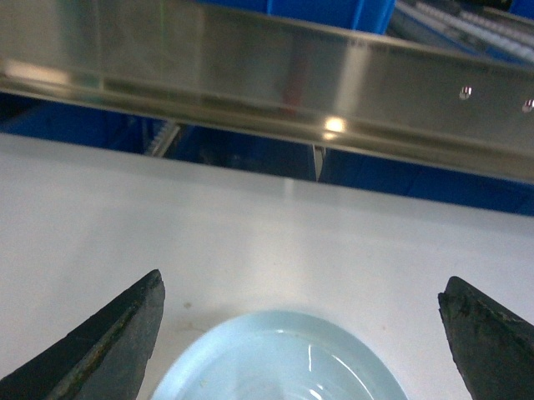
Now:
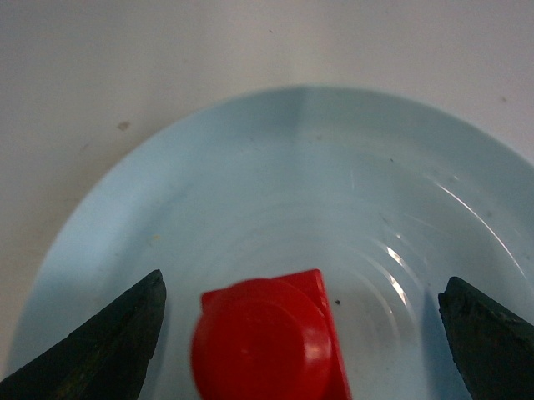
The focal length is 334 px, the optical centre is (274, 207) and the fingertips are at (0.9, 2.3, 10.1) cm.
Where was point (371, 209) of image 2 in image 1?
[319, 380]
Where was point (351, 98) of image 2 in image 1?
[314, 320]
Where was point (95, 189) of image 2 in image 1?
[184, 353]
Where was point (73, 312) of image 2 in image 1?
out of view
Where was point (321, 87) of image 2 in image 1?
[300, 312]
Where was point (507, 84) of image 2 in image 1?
[386, 320]
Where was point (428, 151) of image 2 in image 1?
[348, 352]
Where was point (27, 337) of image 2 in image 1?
out of view
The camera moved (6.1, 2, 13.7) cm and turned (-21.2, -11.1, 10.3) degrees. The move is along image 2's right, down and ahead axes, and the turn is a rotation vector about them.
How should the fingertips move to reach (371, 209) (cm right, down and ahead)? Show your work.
In image 1: (319, 380)
Lens distortion: small
With the camera's turn undone = (319, 380) rotated by (21.2, 11.1, -10.3) degrees = (398, 233)
Shift in x = 398 - 371 = 27 px
Pixels from centre = 398 - 274 = 124 px
Depth = (focal length * move right - pixels from centre * move ahead) / shift = (334 * 6.1 - 124 * 13.7) / 27 = (2037.4 - 1698.8) / 27 = 338.6 / 27 = 12.5 cm
Right of the camera = (x - centre x) * depth / focal length = (371 - 274) * 12.5 / 334 = 3.6 cm
Down from the camera = (y - centre y) * depth / focal length = (209 - 207) * 12.5 / 334 = 0.1 cm
Offset = (right, down, depth) - fingertips = (3.6, 0.1, 12.5) - (0.9, 2.3, 10.1) = (2.7, -2.2, 2.4) cm
If I closed now, would that point be between the fingertips? no
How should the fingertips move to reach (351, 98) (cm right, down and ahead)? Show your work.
In image 1: (314, 320)
Lens distortion: small
With the camera's turn undone = (314, 320) rotated by (21.2, 11.1, -10.3) degrees = (387, 180)
Shift in y = 180 - 98 = 82 px
Pixels from centre = 180 - 207 = -27 px
Depth = (focal length * move down - pixels from centre * move ahead) / shift = (334 * 2 - (-27) * 13.7) / 82 = (668 - (-369.9)) / 82 = 1037.9 / 82 = 12.7 cm
Right of the camera = (x - centre x) * depth / focal length = (351 - 274) * 12.7 / 334 = 2.9 cm
Down from the camera = (y - centre y) * depth / focal length = (98 - 207) * 12.7 / 334 = -4.1 cm
Offset = (right, down, depth) - fingertips = (2.9, -4.1, 12.7) - (0.9, 2.3, 10.1) = (2.0, -6.4, 2.6) cm
If I closed now, would that point be between the fingertips? no
